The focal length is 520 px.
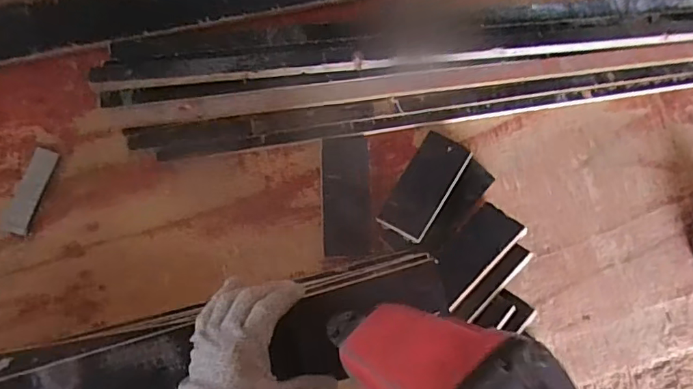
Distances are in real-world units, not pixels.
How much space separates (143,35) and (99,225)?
23.7cm

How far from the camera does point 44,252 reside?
0.605 m

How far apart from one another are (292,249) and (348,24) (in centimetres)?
29.2

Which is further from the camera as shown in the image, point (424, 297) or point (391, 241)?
point (391, 241)

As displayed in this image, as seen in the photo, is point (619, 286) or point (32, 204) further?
point (619, 286)

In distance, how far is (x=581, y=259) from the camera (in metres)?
0.688

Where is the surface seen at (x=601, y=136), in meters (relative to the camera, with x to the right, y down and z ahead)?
(0.348, -0.079, 0.718)

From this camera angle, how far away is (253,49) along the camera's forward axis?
2.104ft

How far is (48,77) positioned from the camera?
2.075 ft

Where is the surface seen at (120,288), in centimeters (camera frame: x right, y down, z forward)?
(-26.3, 10.9, 61.1)

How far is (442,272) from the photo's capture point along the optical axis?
0.627 m

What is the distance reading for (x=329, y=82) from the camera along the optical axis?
2.131 feet

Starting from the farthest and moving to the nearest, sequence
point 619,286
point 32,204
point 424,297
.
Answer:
point 619,286
point 32,204
point 424,297

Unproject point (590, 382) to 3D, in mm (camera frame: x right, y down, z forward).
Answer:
(312, 241, 671)

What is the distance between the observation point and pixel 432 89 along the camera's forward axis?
67.4cm

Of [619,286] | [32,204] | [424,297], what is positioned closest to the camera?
[424,297]

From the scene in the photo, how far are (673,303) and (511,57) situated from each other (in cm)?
39.2

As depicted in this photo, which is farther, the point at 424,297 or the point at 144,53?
the point at 144,53

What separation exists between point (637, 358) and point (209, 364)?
56.5 cm

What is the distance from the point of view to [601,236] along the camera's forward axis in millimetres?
696

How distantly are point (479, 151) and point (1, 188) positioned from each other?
0.585m

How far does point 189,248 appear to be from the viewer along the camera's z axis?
0.630 meters

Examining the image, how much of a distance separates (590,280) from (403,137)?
0.308 metres
